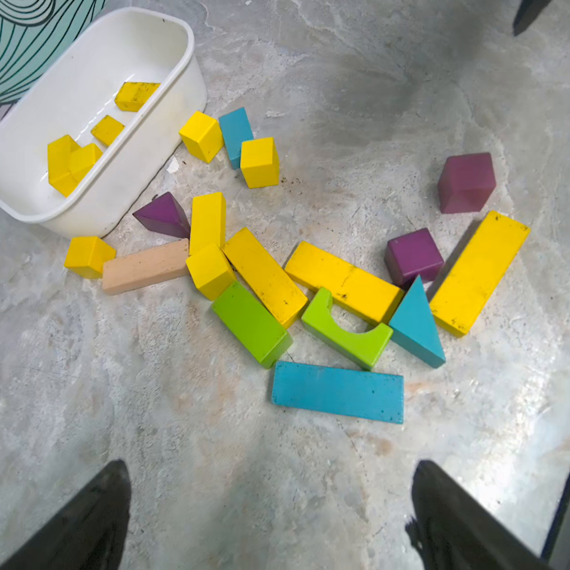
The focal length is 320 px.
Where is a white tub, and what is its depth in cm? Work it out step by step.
Position in the image: (134, 44)
Edges: (43, 75), (159, 168)
Size in pixels = √((159 - 43)² + (168 - 75)²) = 149 px
Actual size ≈ 16.8 cm
Depth = focal length × actual size / size in pixels = 320 × 16.8 / 149 = 36.1 cm
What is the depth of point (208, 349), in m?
0.268
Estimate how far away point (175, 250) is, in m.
0.292
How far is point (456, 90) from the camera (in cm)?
29.5
